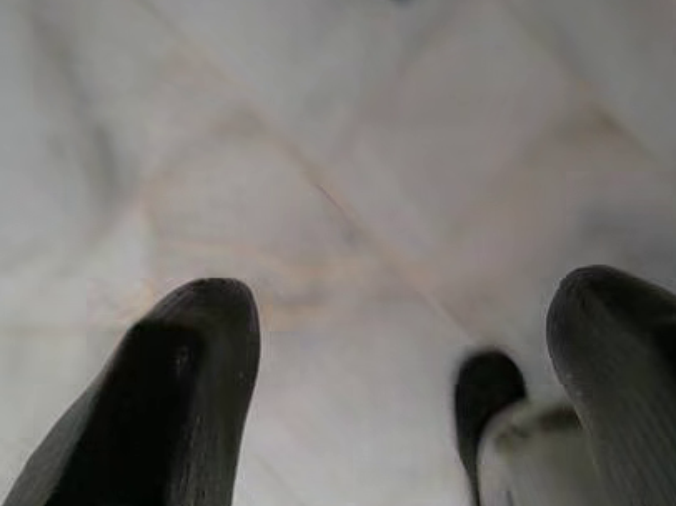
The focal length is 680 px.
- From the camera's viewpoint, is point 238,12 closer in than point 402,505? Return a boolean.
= false
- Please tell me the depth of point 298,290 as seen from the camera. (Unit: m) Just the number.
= 0.684
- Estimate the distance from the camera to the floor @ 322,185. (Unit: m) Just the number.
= 0.696
